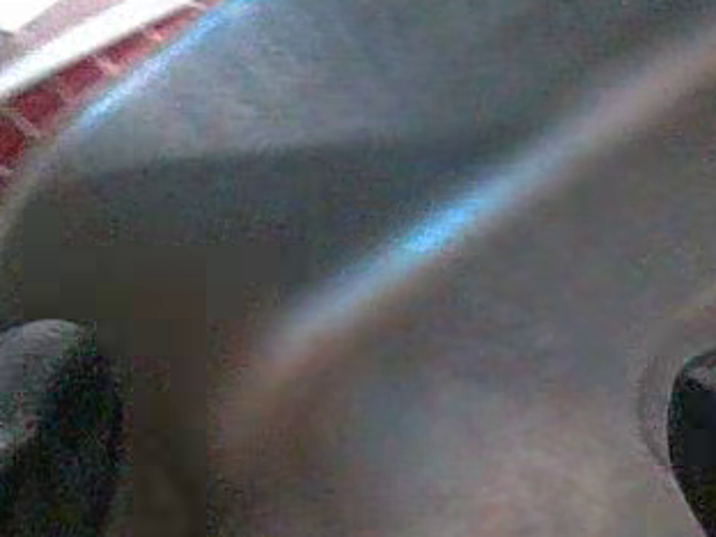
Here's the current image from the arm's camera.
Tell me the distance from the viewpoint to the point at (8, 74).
32.8 cm.
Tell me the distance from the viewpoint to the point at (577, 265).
35.1 cm.
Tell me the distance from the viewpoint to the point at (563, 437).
31.0 cm.
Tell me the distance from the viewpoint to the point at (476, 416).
33.0 cm.
